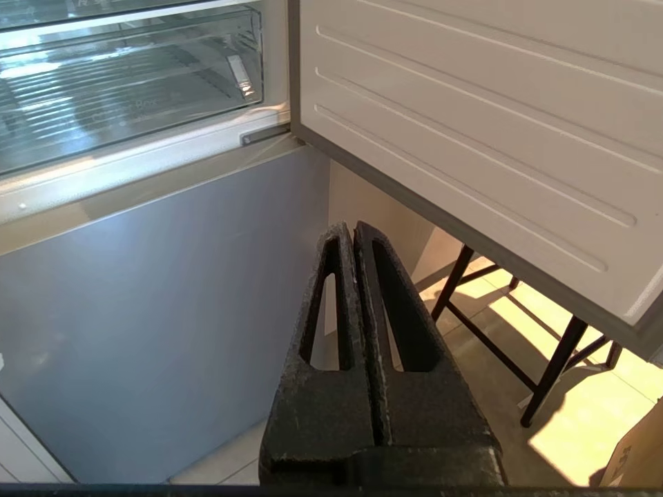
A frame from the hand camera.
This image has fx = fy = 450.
Estimate how far from the lens the surface at (73, 349) is. Use a full sentence.
=> The surface at (73, 349) lies at roughly 67.2 centimetres from the camera.
Which is more close to camera, the tiled floor at pixel (595, 414) or the surface at (74, 283)? Use a full sentence.
=> Out of the tiled floor at pixel (595, 414) and the surface at (74, 283), closest to the camera is the surface at (74, 283).
I need to know: is the surface at (523, 195) nearer the camera than the surface at (53, 51) is?
=> Yes
Depth of the surface at (502, 394) from the viewer? Use a full sentence.
=> The distance between the lens and the surface at (502, 394) is 129.8 centimetres.
